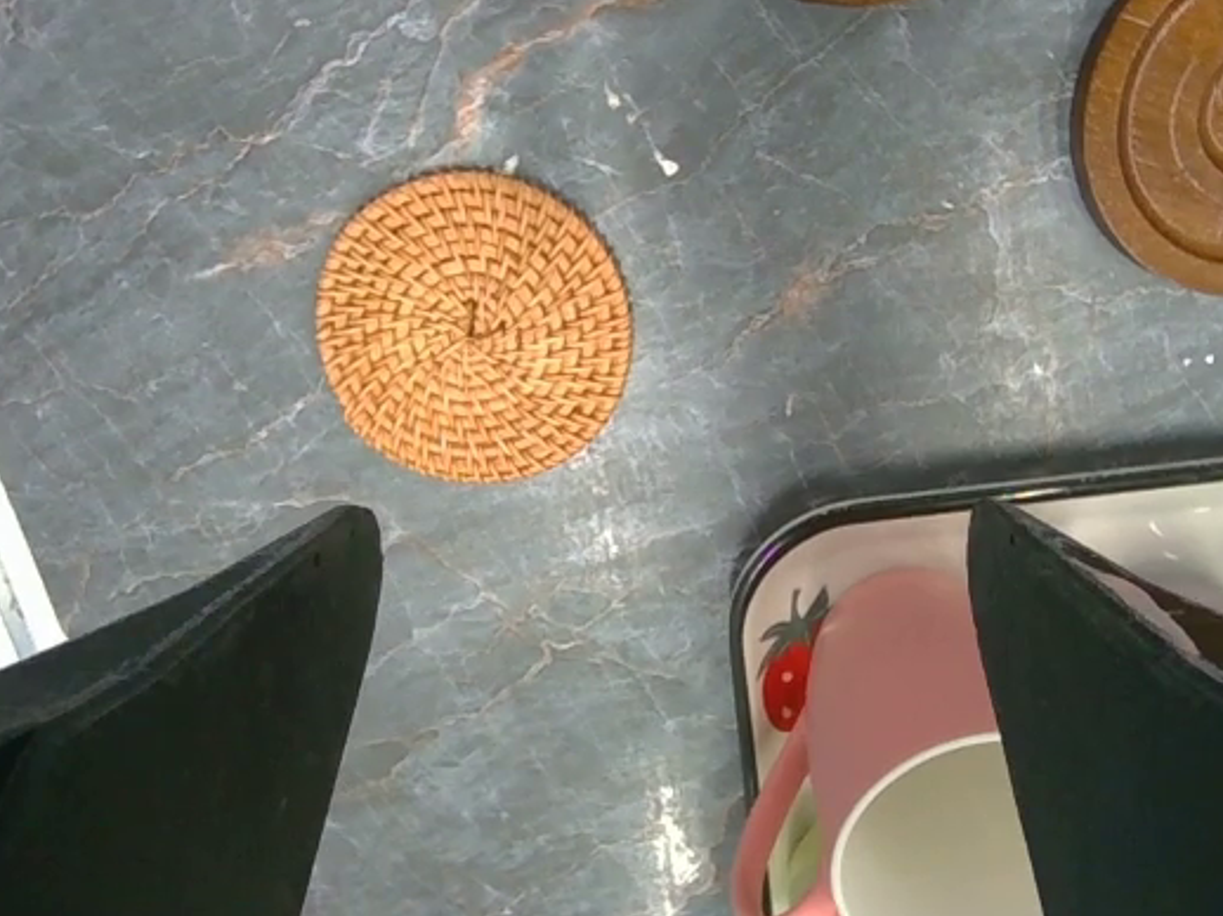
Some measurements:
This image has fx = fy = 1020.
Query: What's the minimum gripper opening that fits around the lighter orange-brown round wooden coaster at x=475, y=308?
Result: 0.096 meters
